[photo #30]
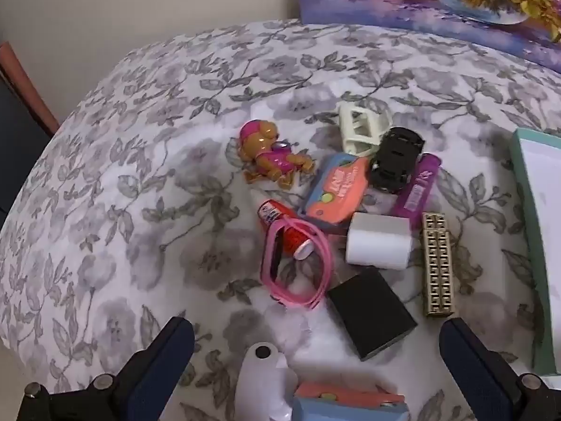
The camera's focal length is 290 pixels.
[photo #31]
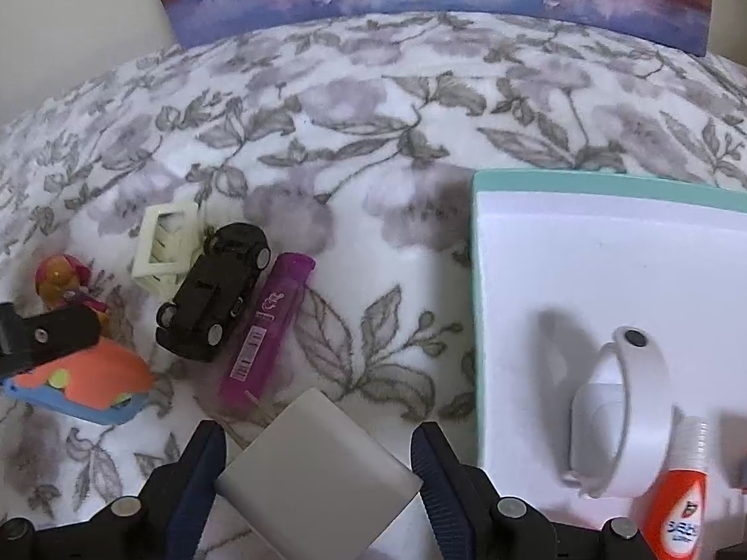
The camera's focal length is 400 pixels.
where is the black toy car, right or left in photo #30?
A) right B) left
A) right
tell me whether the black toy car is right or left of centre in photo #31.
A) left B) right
A) left
